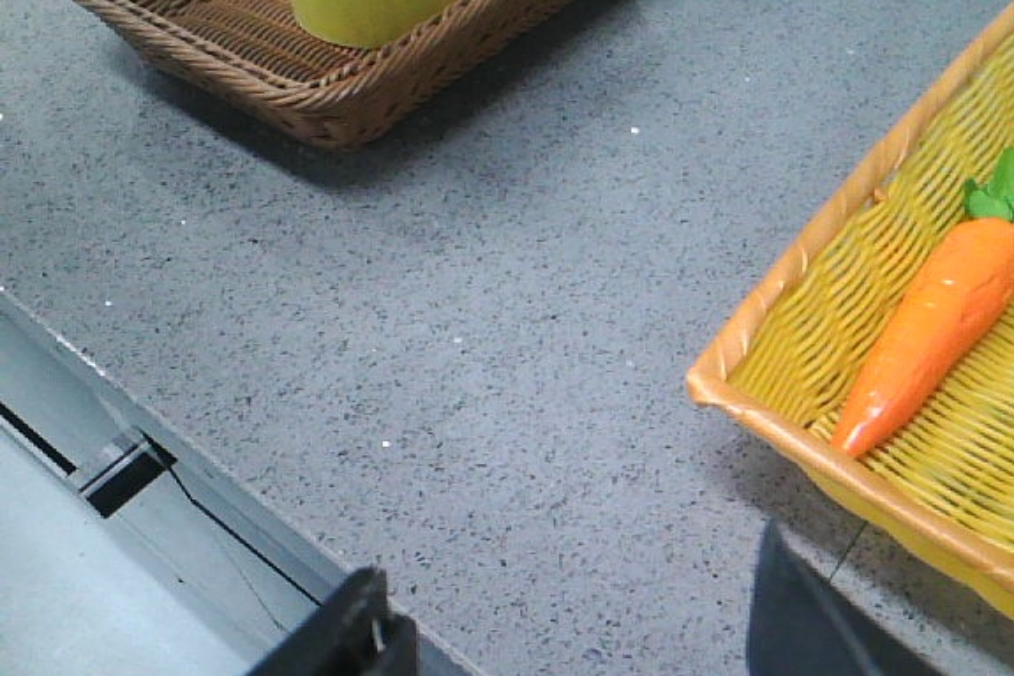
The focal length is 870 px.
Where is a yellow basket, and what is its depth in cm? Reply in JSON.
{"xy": [1000, 486], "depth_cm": 34.3}
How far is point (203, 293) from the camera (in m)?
0.420
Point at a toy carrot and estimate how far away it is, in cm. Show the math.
Location: (965, 283)
Edges: (925, 259), (1001, 311)
Span in pixels = √((1001 - 925)² + (311 - 259)²) = 92 px
Physical span ≈ 3.7 cm
Depth = focal length × physical span / span in pixels = 870 × 3.7 / 92 = 35.0 cm
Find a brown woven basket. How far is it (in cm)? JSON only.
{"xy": [178, 37], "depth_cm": 43.8}
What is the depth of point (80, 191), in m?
0.466
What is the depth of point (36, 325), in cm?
41.6
